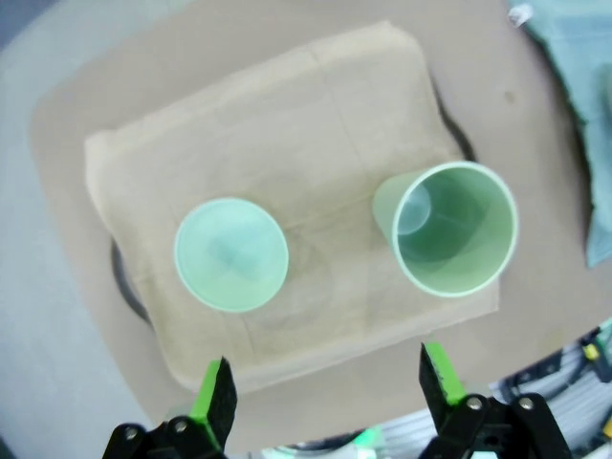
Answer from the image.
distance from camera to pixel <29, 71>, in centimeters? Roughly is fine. roughly 36 cm
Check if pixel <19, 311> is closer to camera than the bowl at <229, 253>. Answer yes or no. no
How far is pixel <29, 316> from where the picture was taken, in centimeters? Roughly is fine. roughly 138 cm
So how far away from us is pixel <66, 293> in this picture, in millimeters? roughly 1333 mm
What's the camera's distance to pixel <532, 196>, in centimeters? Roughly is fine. roughly 35 cm
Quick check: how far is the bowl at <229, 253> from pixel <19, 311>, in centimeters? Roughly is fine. roughly 182 cm
